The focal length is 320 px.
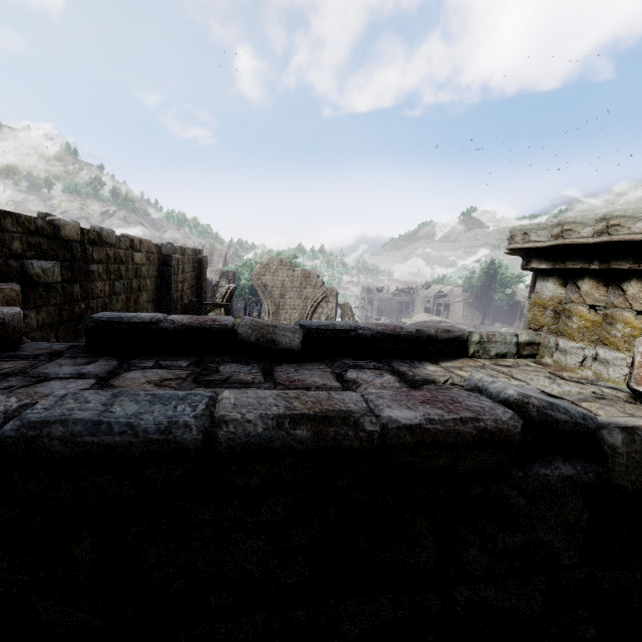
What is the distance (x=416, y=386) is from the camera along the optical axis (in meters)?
2.23

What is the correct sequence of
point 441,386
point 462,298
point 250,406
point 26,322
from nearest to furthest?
point 250,406
point 441,386
point 26,322
point 462,298

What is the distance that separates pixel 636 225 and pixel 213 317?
10.9ft

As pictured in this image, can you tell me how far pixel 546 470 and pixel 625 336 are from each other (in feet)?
6.62

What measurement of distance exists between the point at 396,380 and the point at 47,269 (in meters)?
6.63

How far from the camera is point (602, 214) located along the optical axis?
2486mm

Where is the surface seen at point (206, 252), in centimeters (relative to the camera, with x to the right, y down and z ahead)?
(-2502, -1497, 6994)

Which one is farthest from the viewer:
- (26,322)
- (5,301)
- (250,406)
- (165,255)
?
(165,255)

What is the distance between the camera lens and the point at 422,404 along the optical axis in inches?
48.4

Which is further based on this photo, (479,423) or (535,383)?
(535,383)

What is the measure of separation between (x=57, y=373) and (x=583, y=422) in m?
2.87

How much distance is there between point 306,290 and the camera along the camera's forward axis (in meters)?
23.0

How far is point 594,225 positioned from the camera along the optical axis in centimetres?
258

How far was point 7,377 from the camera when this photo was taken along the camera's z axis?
187 cm

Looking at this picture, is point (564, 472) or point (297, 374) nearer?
point (564, 472)

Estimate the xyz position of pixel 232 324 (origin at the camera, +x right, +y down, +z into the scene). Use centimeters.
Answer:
(-75, 3, 272)

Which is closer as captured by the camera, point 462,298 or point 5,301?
point 5,301

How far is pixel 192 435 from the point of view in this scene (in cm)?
97

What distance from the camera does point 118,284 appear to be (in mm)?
8695

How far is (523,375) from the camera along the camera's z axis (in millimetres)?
2697

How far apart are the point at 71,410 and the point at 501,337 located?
11.2 ft

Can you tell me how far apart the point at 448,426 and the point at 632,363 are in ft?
6.43

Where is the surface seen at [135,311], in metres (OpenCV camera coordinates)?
(-5.77, -0.30, 10.00)
